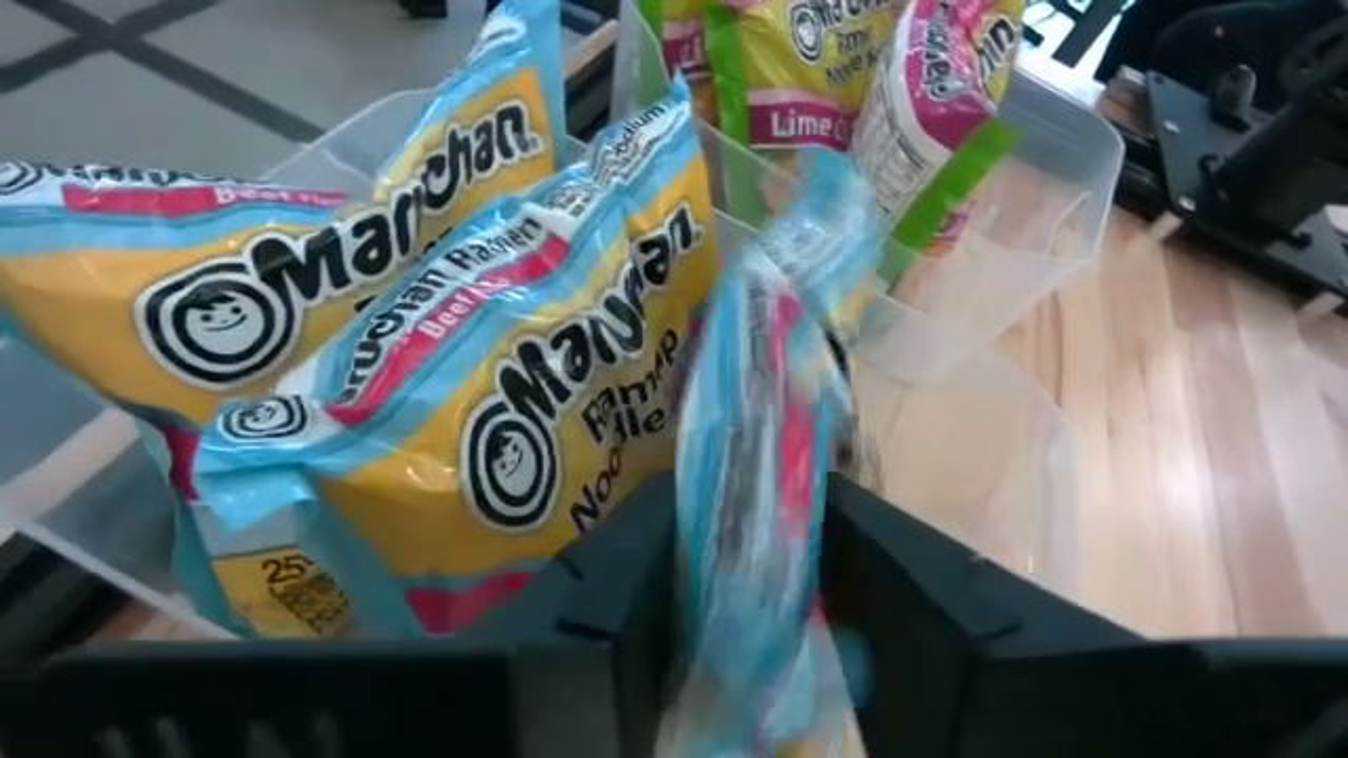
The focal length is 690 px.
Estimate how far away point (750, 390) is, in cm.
8.7
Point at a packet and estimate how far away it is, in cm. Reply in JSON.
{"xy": [460, 432], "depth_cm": 10.8}
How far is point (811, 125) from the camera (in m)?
0.255
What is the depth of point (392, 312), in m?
0.119
